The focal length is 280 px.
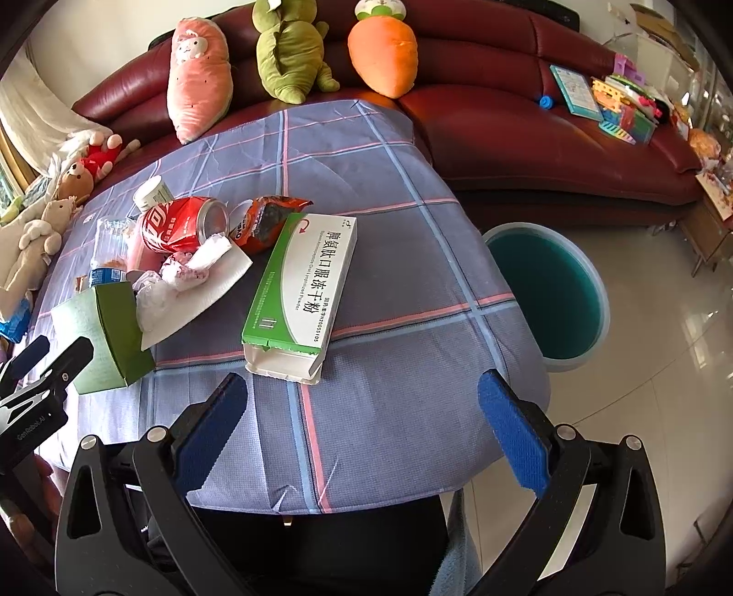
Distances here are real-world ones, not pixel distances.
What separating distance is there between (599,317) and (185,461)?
456 millimetres

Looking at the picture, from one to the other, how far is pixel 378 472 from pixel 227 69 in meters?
1.181

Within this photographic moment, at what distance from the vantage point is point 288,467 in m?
0.185

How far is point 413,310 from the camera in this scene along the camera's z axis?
0.251 meters

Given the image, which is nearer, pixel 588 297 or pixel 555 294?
pixel 588 297

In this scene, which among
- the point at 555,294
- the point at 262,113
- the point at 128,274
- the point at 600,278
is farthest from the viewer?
the point at 262,113

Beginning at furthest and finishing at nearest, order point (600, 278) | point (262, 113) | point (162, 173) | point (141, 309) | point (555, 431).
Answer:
1. point (262, 113)
2. point (162, 173)
3. point (600, 278)
4. point (141, 309)
5. point (555, 431)

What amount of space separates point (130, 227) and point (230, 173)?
19.3 centimetres

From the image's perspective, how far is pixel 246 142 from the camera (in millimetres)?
475

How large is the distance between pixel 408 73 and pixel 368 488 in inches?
41.35

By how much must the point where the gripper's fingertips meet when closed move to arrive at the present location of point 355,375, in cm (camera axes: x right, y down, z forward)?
(-0.7, 2.9, 9.4)

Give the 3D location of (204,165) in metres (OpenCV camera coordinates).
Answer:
(-0.310, -0.256, 0.449)

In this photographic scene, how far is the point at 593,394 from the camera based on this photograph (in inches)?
23.72

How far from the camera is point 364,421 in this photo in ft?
0.666

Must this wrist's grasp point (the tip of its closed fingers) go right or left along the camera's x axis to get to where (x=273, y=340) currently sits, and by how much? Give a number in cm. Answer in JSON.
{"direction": "left", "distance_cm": 7.0}

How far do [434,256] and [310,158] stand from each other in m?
0.266

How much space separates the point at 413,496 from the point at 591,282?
1.286 ft

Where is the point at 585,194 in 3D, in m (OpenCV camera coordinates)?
(0.716, -0.323, 0.647)

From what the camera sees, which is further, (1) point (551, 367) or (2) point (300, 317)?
(1) point (551, 367)

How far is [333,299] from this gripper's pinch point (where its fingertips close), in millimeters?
103

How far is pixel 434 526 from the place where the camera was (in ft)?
0.695

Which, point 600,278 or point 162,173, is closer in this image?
point 600,278

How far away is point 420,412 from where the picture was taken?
0.203m

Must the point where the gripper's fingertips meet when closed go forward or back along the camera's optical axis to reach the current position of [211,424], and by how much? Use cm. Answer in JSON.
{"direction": "back", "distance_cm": 5.3}

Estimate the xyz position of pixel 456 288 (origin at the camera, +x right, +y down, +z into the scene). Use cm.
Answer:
(9.1, -0.7, 25.9)

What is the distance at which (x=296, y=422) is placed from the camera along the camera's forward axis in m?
0.205

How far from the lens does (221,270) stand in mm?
235
